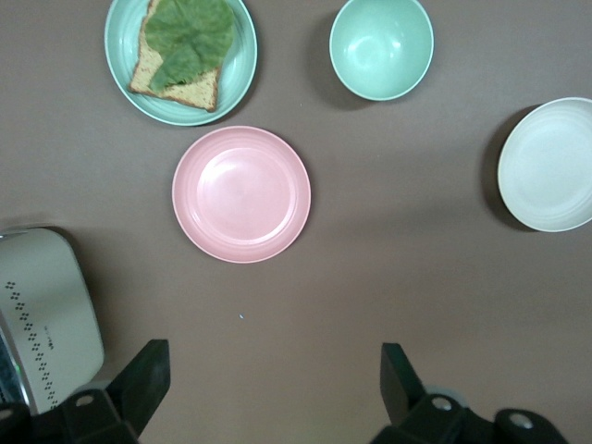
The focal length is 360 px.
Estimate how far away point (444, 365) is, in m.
0.62
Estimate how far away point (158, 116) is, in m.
0.49
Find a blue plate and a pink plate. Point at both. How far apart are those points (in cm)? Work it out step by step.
Blue plate: at (126, 14), depth ~ 47.1 cm
Pink plate: at (241, 185), depth ~ 53.6 cm
Difference in the image plane ~ 26.3 cm
Depth difference = 53.6 - 47.1 = 6.5 cm
Straight-line distance = sqrt(difference in the image plane**2 + depth difference**2) = sqrt(26.3**2 + 6.5**2) = 27.1 cm
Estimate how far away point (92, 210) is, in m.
0.54
